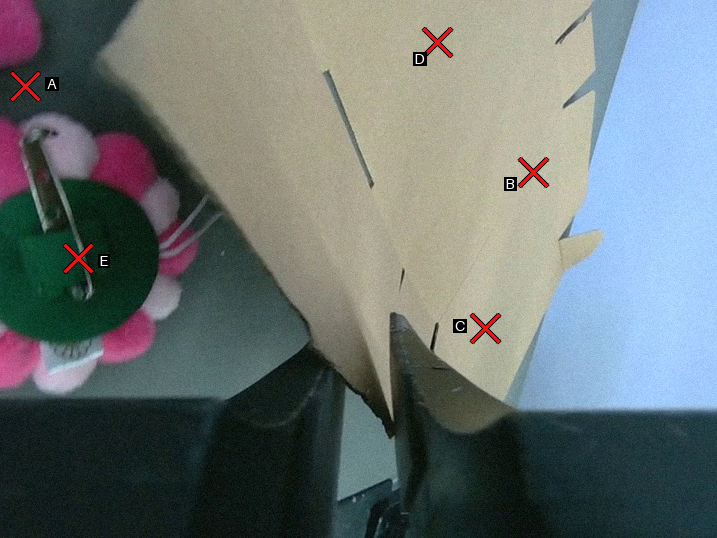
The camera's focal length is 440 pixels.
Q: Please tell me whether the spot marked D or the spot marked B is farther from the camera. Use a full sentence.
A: Between the spot marked B and the spot marked D, the one that lies farther from the camera is the spot marked B.
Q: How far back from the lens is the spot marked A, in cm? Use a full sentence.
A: The spot marked A sits 10.0 centimeters from the camera.
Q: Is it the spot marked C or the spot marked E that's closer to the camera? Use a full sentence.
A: Of the spot marked E and the spot marked C, the one nearer the lens is the spot marked E.
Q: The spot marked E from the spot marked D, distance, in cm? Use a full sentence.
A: The 3D distance between the spot marked E and the spot marked D comes to 20.4 centimeters.
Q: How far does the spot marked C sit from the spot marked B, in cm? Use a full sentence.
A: The Euclidean distance from the spot marked B to the spot marked C measures 15.3 centimeters.
